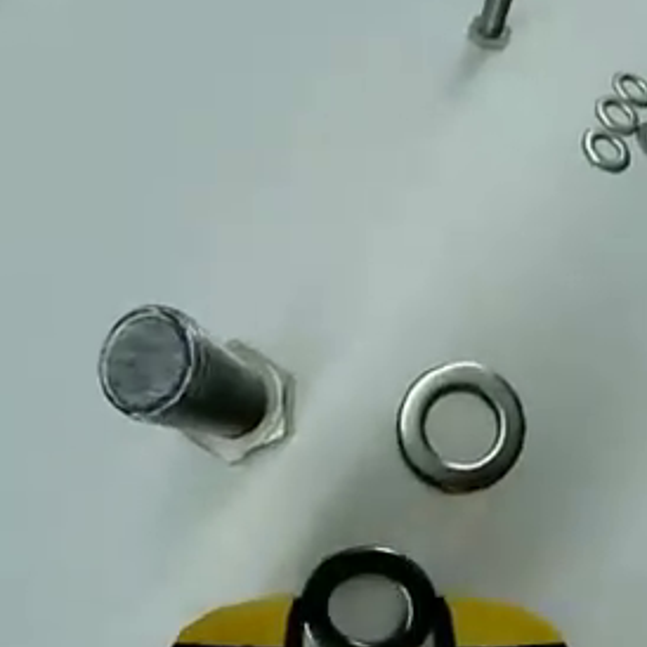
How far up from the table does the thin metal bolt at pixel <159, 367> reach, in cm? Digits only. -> 6.7
